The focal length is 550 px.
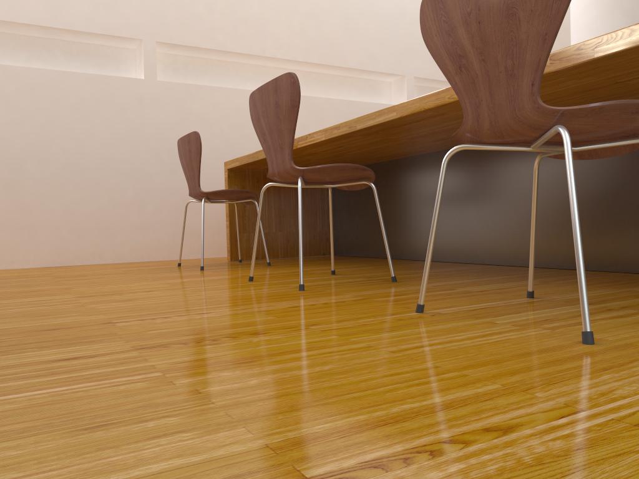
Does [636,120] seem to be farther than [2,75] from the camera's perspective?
No

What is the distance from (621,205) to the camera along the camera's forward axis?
77.2 inches

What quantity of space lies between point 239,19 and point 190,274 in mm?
2315

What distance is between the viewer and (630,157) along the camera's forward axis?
1928 millimetres

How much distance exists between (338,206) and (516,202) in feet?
4.75

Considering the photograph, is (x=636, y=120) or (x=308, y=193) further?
(x=308, y=193)

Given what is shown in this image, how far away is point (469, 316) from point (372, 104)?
3.64 metres

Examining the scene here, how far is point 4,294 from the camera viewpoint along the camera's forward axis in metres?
1.86

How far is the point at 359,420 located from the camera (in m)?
0.56

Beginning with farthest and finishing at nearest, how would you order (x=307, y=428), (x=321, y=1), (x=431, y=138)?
1. (x=321, y=1)
2. (x=431, y=138)
3. (x=307, y=428)

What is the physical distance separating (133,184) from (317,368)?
3155 mm

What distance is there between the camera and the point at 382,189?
3.19 m

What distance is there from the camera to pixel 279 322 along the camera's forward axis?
3.78 feet

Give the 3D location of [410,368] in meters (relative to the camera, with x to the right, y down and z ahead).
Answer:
(0.12, 0.18, 0.76)

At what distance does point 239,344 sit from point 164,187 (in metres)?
2.98

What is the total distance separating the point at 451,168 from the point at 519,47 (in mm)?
1733

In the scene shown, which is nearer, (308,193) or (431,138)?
(431,138)

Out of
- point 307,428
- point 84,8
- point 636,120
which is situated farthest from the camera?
point 84,8

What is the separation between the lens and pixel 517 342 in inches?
35.3

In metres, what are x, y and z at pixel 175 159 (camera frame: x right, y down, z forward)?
(-0.98, -0.54, 3.77)

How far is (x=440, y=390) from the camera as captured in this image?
652 millimetres

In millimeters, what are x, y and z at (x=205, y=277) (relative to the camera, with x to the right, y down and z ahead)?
(-470, 158, 2283)

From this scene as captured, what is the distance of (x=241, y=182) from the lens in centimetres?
338
